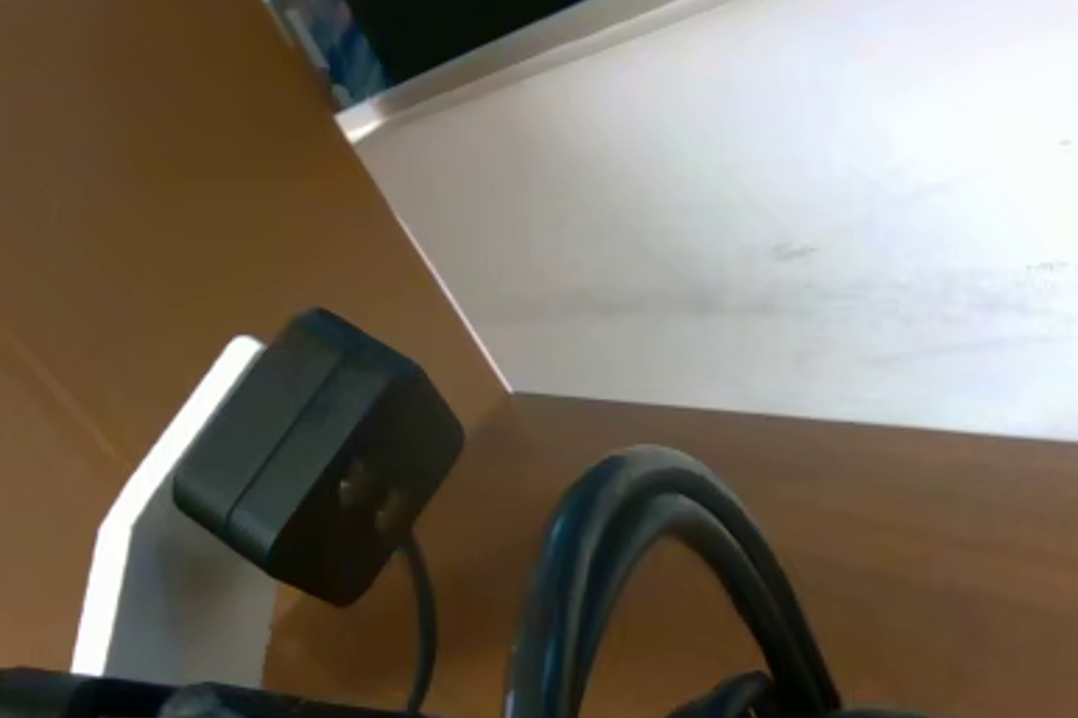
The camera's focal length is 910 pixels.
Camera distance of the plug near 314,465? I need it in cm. Somewhere near 15.0 centimeters.
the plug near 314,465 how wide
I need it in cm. I'd say 4.2 centimeters.
